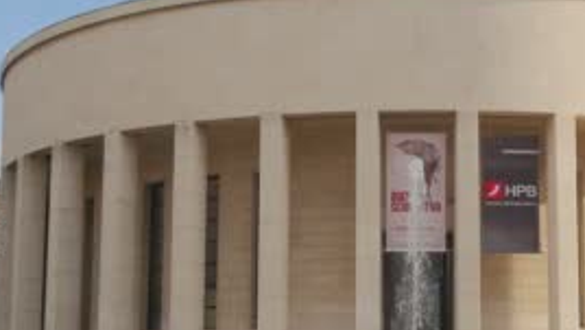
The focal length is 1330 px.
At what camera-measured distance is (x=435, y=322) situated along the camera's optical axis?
24903mm

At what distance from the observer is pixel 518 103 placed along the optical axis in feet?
76.9

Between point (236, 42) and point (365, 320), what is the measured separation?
565cm

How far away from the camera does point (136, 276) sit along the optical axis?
86.6ft

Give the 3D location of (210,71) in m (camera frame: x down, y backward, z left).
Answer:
(-1.73, -24.73, 1.50)

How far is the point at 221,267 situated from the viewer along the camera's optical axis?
26.3 m

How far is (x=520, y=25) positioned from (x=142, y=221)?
30.0 feet

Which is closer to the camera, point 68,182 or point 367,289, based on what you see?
point 367,289

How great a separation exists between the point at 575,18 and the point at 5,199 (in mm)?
13956

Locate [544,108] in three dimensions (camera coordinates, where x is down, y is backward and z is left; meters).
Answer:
(-1.01, -23.51, -4.48)

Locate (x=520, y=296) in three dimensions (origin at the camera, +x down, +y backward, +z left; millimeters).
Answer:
(2454, -24744, -4268)

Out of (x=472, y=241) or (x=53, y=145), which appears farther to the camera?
(x=53, y=145)

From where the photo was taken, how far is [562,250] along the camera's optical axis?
2306 centimetres

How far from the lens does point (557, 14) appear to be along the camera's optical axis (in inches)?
945

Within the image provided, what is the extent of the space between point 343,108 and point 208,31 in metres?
3.13

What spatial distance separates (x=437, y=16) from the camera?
23762mm

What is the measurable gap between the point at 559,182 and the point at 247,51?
20.1 feet

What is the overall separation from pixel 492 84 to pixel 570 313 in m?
4.26

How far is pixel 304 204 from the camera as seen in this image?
25.4 meters

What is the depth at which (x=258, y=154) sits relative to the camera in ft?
85.4
